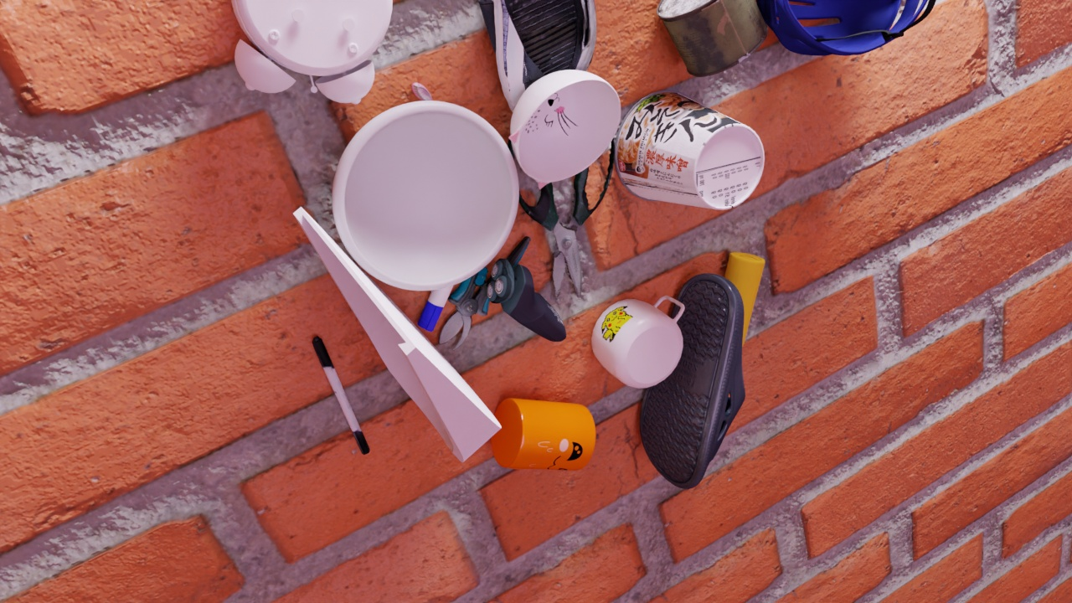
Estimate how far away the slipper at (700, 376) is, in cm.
95.2
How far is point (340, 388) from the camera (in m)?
0.794
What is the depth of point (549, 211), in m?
0.831
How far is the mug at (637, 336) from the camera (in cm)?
90.1
